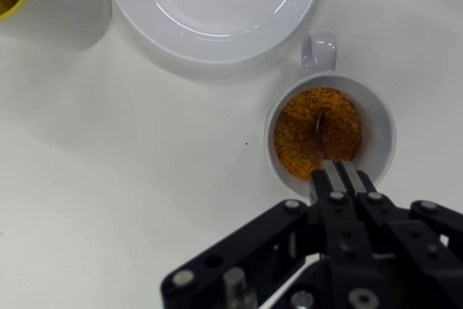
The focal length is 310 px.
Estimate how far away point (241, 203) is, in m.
0.310
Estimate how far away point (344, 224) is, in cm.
10.0
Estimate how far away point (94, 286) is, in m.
0.314
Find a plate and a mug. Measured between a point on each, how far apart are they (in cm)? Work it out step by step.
Plate: at (216, 20), depth ≈ 28.6 cm
Mug: at (51, 11), depth ≈ 21.7 cm
Difference across the image ≈ 10.3 cm
Depth difference = 28.6 − 21.7 = 6.9 cm
Total distance = √(difference across the image² + depth difference²) = √(10.3² + 6.9²) = 12.4 cm
